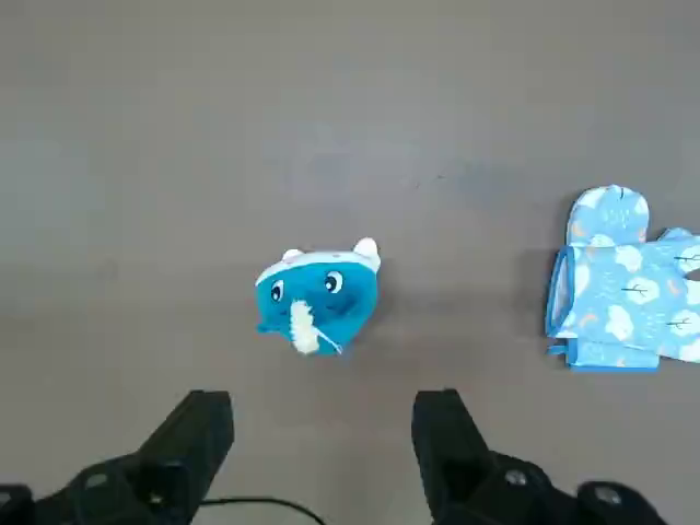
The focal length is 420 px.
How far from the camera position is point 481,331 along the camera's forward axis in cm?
61.7

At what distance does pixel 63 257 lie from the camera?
0.626m

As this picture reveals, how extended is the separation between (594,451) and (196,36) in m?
0.836

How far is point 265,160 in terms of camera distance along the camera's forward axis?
0.598m

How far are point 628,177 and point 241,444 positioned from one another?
2.258 ft

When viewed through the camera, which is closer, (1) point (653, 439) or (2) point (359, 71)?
(2) point (359, 71)

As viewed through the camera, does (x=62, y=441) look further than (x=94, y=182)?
Yes

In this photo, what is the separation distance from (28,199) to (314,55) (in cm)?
46.7

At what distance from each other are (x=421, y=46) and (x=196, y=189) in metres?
0.373

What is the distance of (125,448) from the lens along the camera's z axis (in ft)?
2.165

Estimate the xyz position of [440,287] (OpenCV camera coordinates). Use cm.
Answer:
(12.5, 2.9, 61.1)

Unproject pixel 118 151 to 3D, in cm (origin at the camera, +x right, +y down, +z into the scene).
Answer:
(-33.8, -16.7, 60.4)

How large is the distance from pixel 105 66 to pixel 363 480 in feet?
2.353

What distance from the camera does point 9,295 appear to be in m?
0.636

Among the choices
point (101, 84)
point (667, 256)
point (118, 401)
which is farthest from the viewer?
point (118, 401)

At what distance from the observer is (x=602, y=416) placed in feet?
2.054

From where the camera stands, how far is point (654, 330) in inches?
22.41

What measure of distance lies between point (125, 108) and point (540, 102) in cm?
58.2

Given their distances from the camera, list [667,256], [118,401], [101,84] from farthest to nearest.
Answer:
[118,401] → [101,84] → [667,256]

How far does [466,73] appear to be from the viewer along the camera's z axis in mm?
576

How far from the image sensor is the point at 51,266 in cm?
62.9

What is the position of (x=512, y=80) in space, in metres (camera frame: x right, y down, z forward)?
(0.217, -0.256, 0.575)
